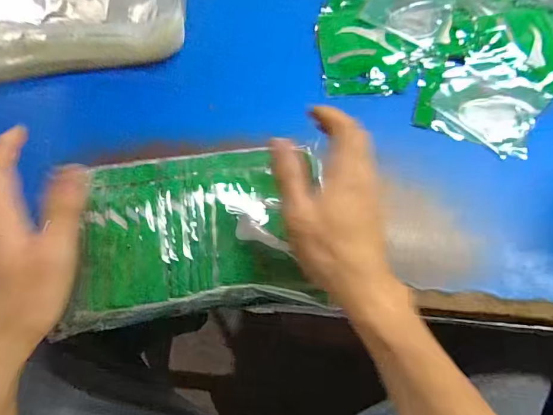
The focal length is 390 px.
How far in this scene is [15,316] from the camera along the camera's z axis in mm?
225

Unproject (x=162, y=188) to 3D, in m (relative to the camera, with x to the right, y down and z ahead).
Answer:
(-0.104, -0.017, 0.345)

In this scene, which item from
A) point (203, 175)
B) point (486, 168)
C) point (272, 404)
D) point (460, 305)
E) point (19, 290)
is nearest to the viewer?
point (19, 290)

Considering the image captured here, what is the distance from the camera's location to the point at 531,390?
18.72 inches

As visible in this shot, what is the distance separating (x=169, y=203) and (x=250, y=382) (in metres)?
0.813

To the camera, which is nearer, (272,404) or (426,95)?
(426,95)

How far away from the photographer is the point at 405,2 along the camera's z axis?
21.53 inches

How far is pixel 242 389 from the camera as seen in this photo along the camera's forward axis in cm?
101.0

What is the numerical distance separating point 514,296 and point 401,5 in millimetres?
394

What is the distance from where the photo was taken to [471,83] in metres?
0.520

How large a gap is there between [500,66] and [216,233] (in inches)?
17.17

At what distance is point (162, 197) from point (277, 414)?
0.822 m

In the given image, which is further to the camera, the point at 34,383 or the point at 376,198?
the point at 34,383

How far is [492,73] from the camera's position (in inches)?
20.60

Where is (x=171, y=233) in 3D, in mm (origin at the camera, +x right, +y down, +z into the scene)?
(-91, 22, 332)

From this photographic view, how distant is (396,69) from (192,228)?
348mm

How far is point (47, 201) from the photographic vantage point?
24.3cm

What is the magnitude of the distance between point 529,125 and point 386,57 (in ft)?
0.621

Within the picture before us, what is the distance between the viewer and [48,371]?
1.390ft

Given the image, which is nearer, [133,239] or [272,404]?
[133,239]

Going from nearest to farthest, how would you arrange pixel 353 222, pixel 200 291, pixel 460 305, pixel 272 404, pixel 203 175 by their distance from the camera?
pixel 353 222 → pixel 200 291 → pixel 203 175 → pixel 460 305 → pixel 272 404

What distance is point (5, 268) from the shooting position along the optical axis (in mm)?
225

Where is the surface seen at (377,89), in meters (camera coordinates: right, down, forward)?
(0.126, -0.150, 0.506)
